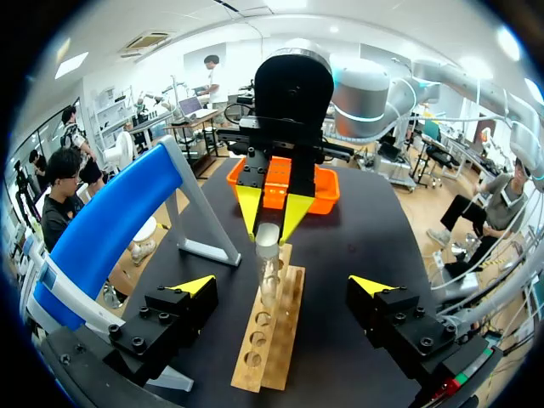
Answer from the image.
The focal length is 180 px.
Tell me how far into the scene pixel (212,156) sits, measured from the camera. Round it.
248 cm.
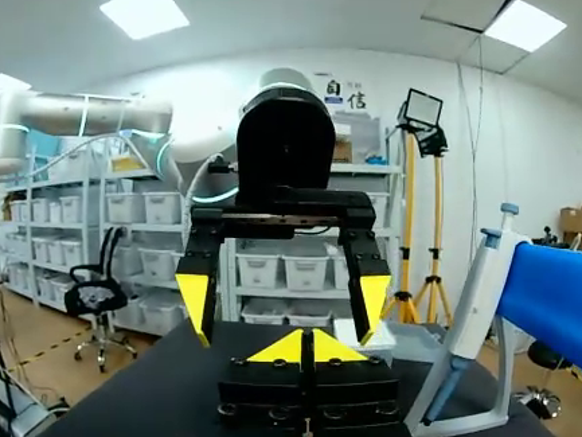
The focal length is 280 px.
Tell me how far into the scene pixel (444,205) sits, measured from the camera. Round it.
221 cm.
